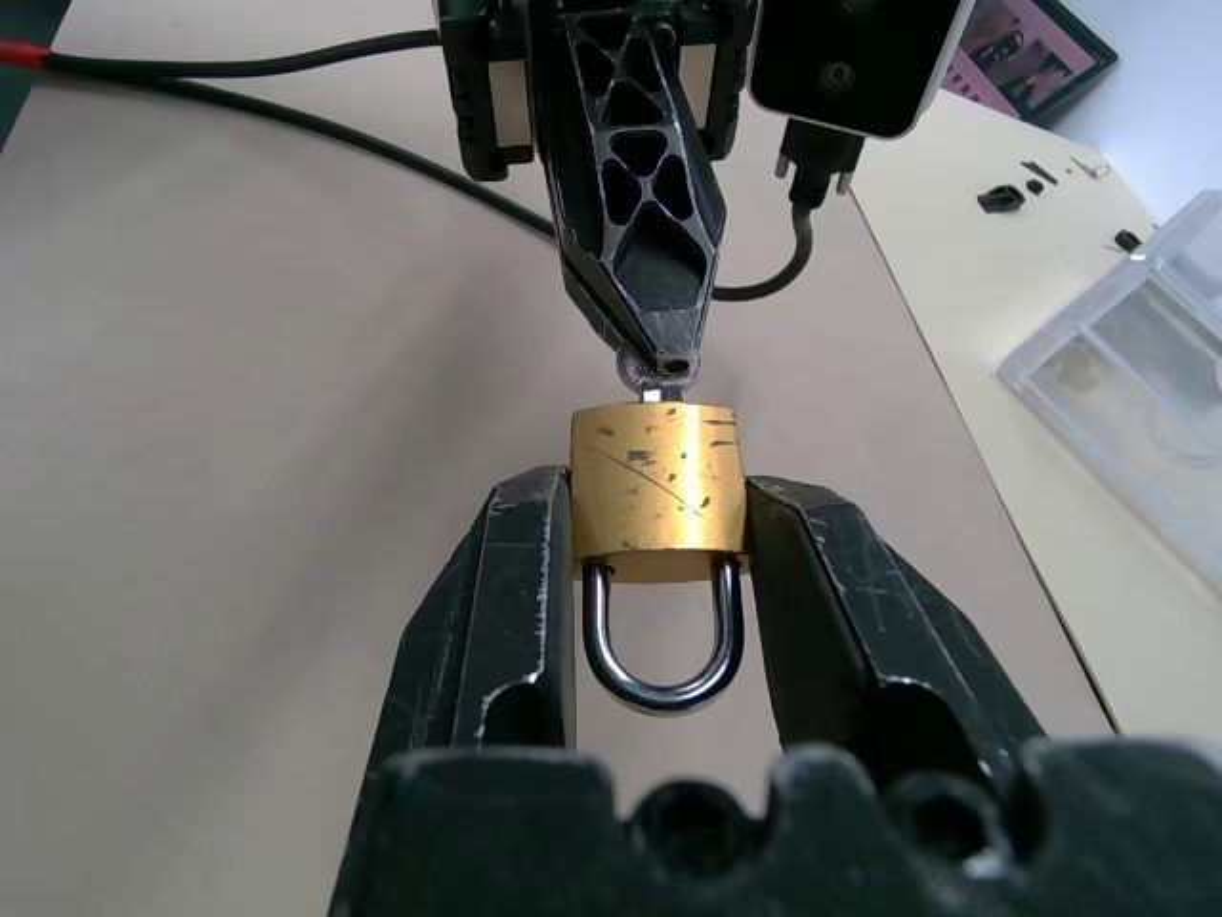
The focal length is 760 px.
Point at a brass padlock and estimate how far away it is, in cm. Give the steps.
Location: (659, 486)
Opposite edges: (658, 402), (658, 713)
Span in the image = 713 - 402 = 311 px
Physical span ≈ 4.2 cm
Distance from the camera = focal length * physical span / span in the image = 760 * 4.2 / 311 = 10.3 cm
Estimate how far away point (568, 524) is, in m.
0.099
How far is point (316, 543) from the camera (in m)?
0.197
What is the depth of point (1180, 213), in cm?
32.9
